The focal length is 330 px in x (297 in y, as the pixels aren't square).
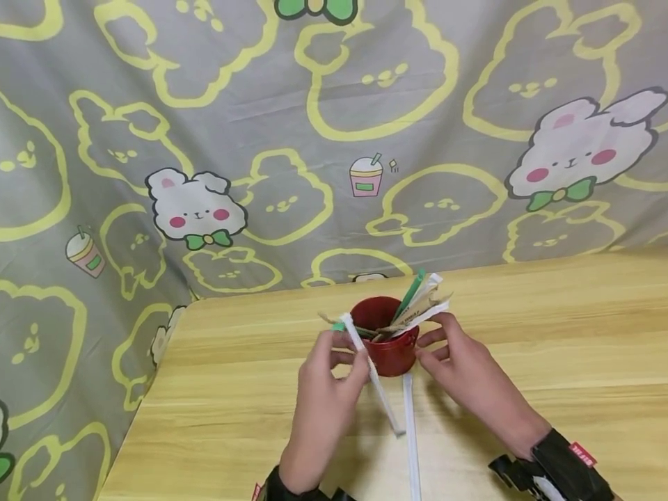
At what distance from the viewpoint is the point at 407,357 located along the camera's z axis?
0.500m

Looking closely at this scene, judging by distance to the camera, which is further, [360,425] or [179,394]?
[179,394]

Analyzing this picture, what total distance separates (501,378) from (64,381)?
0.572 m

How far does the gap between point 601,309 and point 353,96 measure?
53.9 cm

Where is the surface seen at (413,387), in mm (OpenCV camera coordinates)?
(120, 234, 510)

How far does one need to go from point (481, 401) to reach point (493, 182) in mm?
366

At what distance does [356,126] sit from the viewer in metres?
0.490

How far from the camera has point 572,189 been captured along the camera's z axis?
0.553 metres

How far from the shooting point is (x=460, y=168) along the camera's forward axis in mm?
525

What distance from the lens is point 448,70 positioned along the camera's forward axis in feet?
1.377

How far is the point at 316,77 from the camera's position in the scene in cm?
44.0

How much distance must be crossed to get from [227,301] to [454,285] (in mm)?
487

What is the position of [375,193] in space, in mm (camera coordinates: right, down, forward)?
(69, -106, 551)

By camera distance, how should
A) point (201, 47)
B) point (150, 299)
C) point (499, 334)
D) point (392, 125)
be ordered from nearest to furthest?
point (201, 47) → point (392, 125) → point (499, 334) → point (150, 299)

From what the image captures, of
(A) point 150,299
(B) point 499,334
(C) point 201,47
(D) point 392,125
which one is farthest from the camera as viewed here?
(A) point 150,299

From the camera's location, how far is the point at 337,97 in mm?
465

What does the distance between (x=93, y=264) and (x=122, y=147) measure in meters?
0.209

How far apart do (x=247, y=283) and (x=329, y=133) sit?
398mm

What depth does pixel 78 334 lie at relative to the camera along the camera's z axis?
477mm

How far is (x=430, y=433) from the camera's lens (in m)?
0.457

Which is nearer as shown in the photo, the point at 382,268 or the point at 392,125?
the point at 392,125

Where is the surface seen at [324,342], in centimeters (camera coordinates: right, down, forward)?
(-1.1, 11.7, 37.5)
